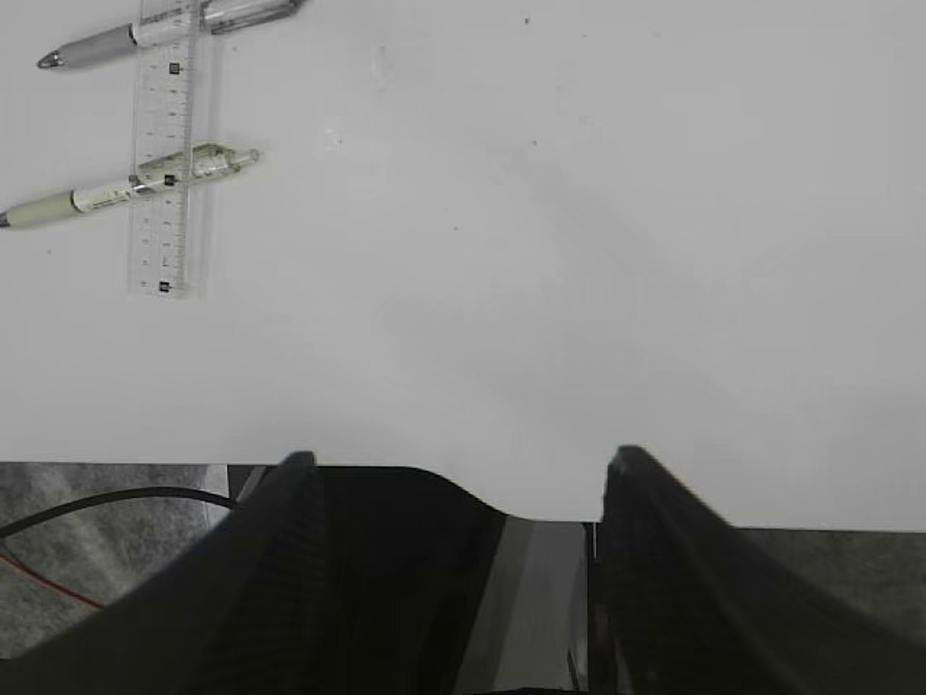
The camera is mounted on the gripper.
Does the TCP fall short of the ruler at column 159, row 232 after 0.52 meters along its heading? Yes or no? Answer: No.
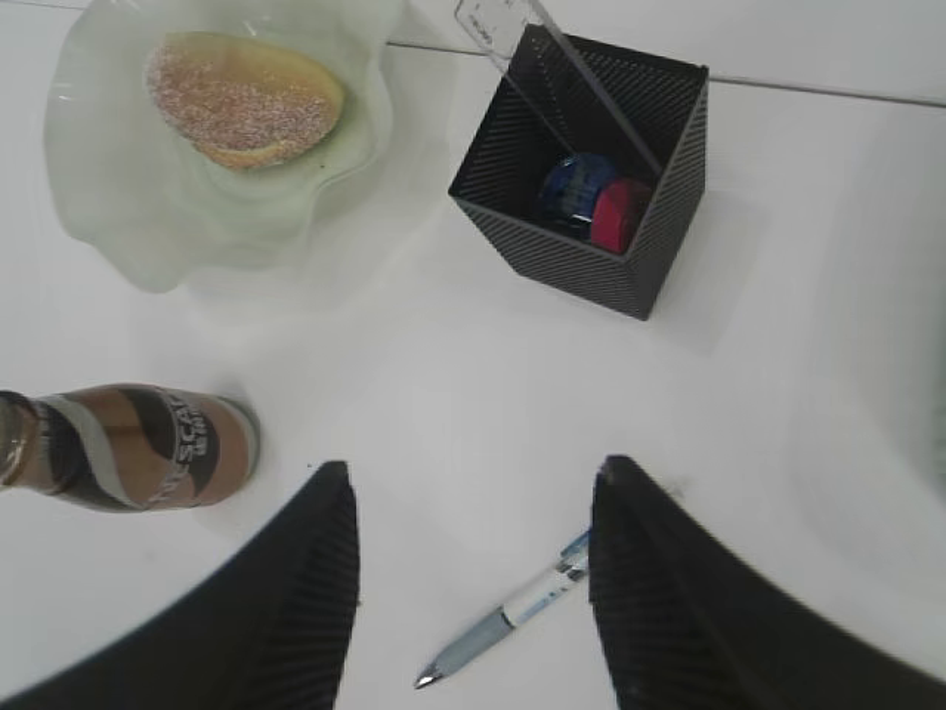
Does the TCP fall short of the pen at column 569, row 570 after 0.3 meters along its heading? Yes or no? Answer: No.
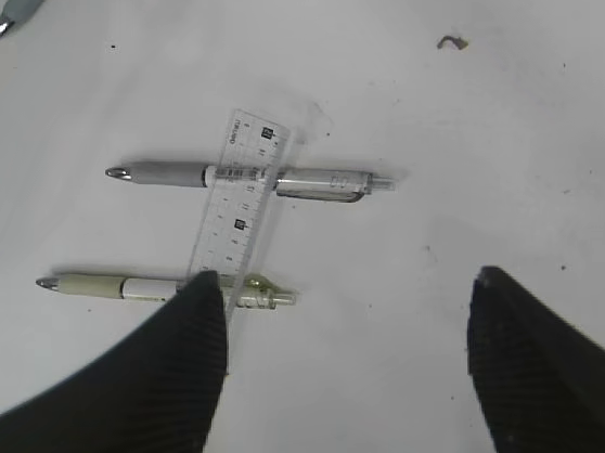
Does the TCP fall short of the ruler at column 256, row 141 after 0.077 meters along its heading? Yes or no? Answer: Yes.
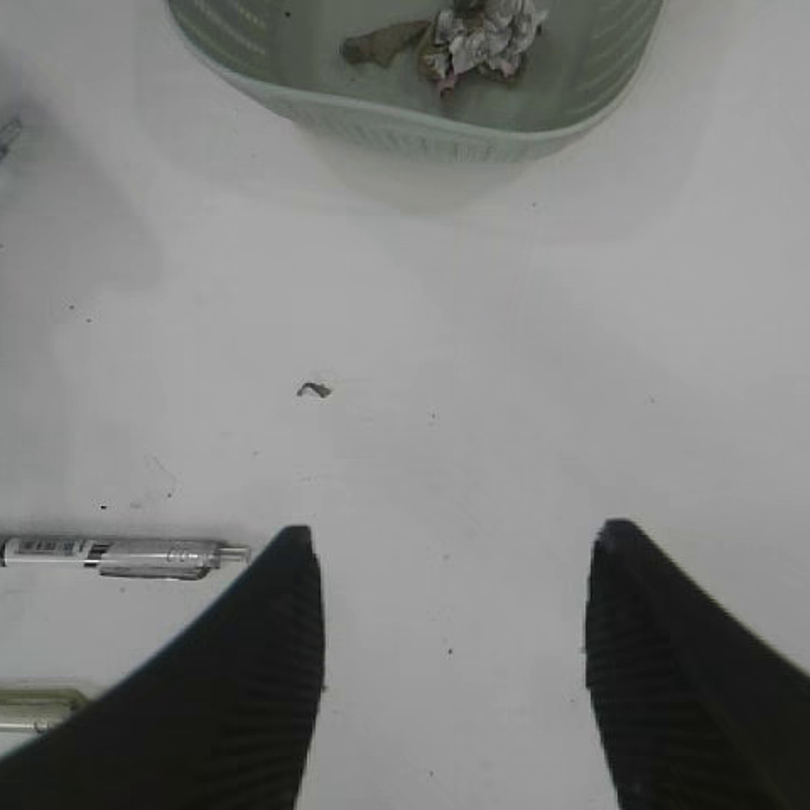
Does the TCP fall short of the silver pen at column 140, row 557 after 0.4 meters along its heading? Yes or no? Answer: No.
